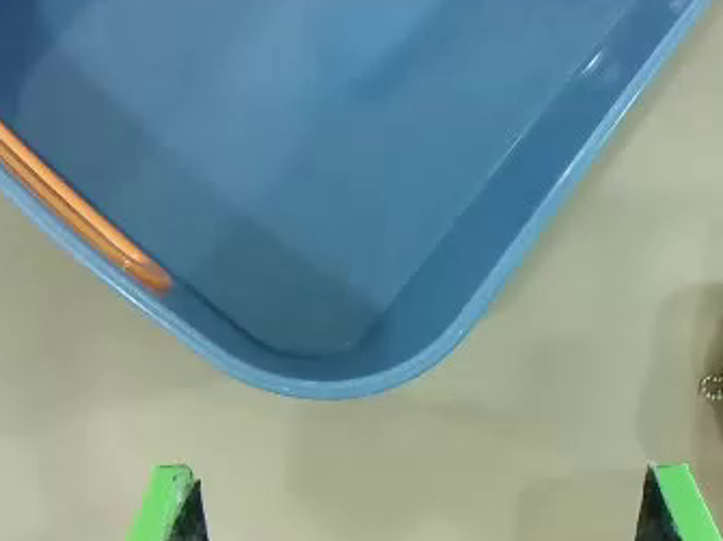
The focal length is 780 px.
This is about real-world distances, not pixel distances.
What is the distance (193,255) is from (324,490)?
0.087 metres

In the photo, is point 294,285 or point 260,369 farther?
point 294,285

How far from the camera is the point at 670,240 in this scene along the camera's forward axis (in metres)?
0.272

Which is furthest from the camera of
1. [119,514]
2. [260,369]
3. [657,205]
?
[657,205]

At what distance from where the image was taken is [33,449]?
0.241 m

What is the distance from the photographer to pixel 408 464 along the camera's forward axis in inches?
9.96

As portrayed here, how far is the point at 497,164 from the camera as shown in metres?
0.267

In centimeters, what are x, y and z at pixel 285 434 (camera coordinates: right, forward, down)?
(-2.5, 25.0, 5.3)

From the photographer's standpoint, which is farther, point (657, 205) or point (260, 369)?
point (657, 205)

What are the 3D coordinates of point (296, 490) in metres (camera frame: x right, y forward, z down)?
(-0.022, 0.248, 0.071)

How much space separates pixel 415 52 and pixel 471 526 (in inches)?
6.52

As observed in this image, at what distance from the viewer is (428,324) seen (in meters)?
0.179

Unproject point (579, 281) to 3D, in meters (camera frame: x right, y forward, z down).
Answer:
(0.076, 0.267, 0.004)

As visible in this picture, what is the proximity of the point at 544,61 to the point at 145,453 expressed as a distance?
19.6cm

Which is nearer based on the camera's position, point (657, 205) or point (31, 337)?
point (31, 337)

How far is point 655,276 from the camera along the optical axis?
0.270 m

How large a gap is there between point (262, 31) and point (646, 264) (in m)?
0.161

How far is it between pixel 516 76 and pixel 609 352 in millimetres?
105

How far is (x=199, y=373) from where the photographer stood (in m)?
0.250

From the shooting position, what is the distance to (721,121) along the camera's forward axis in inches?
11.07

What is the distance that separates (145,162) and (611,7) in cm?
18.2

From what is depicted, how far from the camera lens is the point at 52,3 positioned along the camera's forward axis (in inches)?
10.14

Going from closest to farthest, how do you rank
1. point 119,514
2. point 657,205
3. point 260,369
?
point 260,369 → point 119,514 → point 657,205
